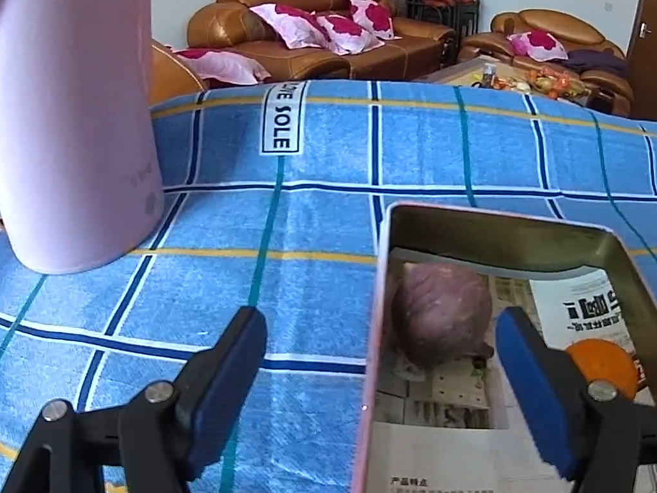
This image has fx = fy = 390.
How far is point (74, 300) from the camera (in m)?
0.180
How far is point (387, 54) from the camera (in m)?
2.423
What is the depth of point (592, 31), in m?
3.096
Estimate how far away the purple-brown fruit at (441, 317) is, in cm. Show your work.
Actual size ≈ 4.5 cm
Endpoints: (440, 263), (442, 362)
Size in pixels = sqrt((442 - 440)^2 + (362 - 263)^2) = 99 px
Distance = focal length * actual size / size in pixels = 390 * 4.5 / 99 = 17.7 cm
